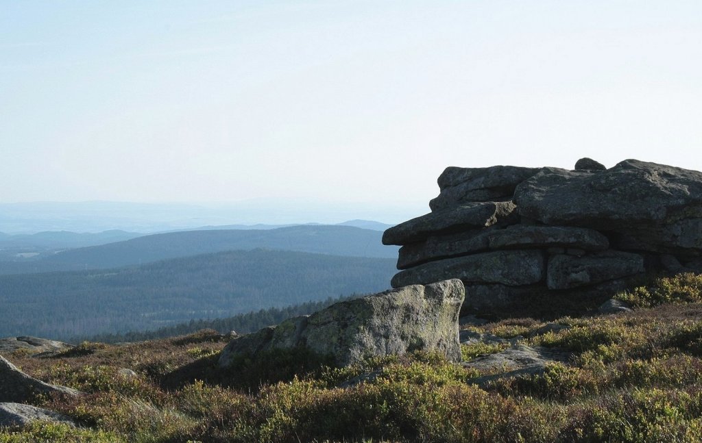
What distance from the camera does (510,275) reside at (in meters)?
31.0

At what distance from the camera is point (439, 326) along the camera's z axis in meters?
16.0

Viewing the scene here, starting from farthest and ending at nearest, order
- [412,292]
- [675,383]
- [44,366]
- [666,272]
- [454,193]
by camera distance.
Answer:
[454,193]
[666,272]
[44,366]
[412,292]
[675,383]

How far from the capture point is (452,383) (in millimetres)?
11352

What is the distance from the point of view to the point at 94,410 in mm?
11844

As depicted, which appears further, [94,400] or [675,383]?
[94,400]

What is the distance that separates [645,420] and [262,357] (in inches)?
429

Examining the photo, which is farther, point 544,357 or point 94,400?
point 544,357

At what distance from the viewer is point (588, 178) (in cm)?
3400

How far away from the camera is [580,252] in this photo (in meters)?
31.0

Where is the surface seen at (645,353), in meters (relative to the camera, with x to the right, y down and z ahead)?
(7.48, 3.36, 13.77)

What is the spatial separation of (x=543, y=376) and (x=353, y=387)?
3977mm

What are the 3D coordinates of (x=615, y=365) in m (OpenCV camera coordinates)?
(5.93, 3.22, 12.14)

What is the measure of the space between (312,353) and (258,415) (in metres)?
5.30

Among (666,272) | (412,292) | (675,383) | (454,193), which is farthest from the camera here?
(454,193)

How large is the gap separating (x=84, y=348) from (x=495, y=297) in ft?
83.8

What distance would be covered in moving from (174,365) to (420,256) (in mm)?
20120

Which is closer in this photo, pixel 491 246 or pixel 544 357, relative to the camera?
pixel 544 357

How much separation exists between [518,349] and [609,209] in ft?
57.3

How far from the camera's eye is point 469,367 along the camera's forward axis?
1467cm

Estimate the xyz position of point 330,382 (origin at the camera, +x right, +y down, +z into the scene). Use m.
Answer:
(-0.50, 3.89, 13.08)

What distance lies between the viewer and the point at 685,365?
10.8 meters

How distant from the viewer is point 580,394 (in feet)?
33.4
